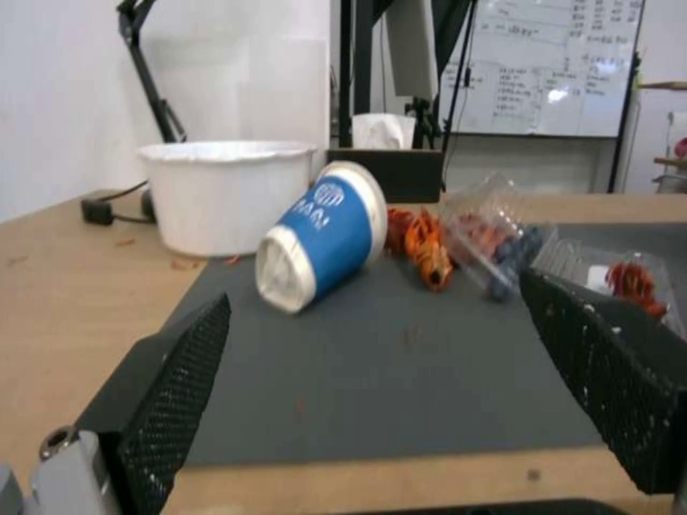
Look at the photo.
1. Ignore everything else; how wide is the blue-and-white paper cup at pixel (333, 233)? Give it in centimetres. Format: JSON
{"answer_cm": 8.0}
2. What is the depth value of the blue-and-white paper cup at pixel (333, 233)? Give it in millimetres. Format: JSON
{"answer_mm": 314}
